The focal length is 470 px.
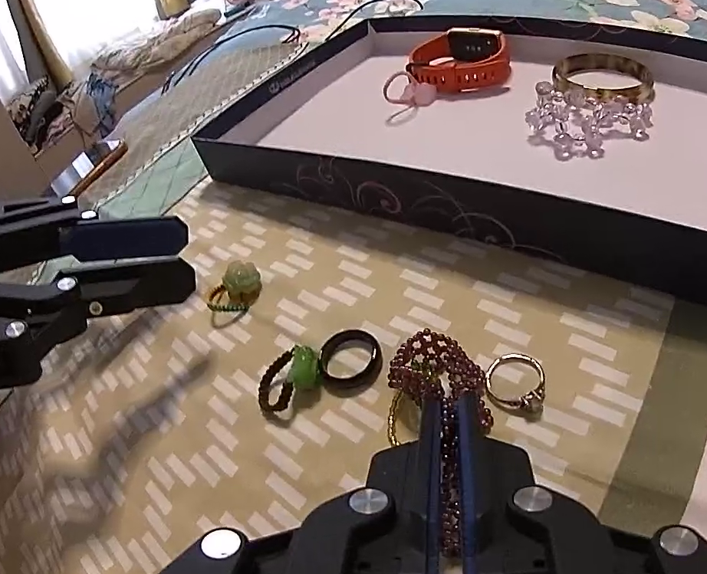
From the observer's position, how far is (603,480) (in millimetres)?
105

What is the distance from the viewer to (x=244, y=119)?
28.9 cm

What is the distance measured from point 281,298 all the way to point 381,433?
0.077m

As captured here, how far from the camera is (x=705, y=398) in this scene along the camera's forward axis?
10.7 cm

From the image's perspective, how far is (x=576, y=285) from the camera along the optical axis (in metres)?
0.151

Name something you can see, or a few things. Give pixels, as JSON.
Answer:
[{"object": "black ring", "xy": [350, 360]}, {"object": "gold ring", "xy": [517, 383]}, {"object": "brown bead ring", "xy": [289, 378]}, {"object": "dark red beaded bracelet", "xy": [435, 370]}]

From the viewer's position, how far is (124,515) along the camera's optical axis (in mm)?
146

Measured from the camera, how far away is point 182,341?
19.5 centimetres

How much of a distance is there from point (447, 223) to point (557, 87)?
0.131 meters

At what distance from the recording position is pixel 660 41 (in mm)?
213

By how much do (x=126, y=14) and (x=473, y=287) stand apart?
270.2 centimetres

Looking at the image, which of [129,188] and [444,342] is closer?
[444,342]

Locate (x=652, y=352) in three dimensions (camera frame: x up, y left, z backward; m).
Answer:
(-0.021, -0.092, -0.124)

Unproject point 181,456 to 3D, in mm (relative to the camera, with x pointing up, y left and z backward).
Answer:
(-60, 65, -156)

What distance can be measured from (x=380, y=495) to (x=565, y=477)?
0.201ft

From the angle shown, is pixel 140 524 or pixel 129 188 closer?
pixel 140 524

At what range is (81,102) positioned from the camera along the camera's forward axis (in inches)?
67.34

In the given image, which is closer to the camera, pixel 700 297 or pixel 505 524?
pixel 505 524
